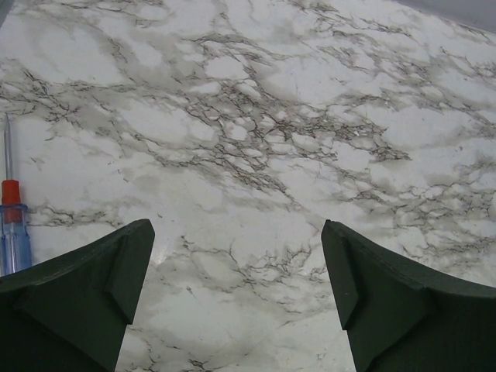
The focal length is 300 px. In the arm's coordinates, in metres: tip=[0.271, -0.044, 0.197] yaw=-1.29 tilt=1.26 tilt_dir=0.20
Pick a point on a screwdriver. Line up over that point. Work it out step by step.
Screwdriver: pixel (16, 242)
Where the gripper would land: (200, 271)
Gap right in the image ≈ -0.168 m
Gap up in the image ≈ 0.018 m
Image right, in the arm's axes = (cos(yaw), sin(yaw)) = (cos(-1.29), sin(-1.29)) = (0.277, -0.961)
Image up, in the arm's axes = (-sin(yaw), cos(yaw)) = (0.961, 0.277)
Move = gap right * image right + gap up * image up = -0.168 * (0.277, -0.961) + 0.018 * (0.961, 0.277) = (-0.029, 0.166) m
Goal = tip + move = (0.271, -0.044) + (-0.029, 0.166) = (0.242, 0.122) m
Length of the move = sqrt((-0.029)^2 + 0.166^2) = 0.169 m
Lined up before moving (within 0.02 m)? 0.169 >= 0.02, so no
